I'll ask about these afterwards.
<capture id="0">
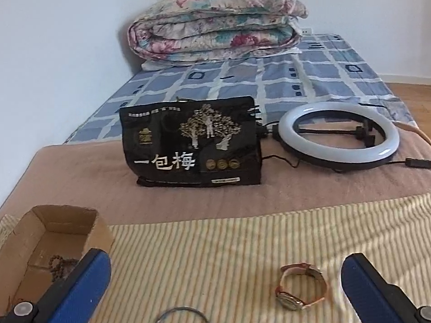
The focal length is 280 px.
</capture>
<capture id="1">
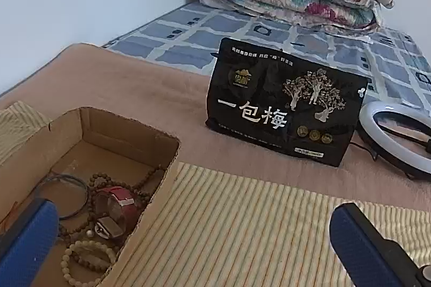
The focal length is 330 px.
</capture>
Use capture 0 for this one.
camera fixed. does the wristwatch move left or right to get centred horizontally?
left
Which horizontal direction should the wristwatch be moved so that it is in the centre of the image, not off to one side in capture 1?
right
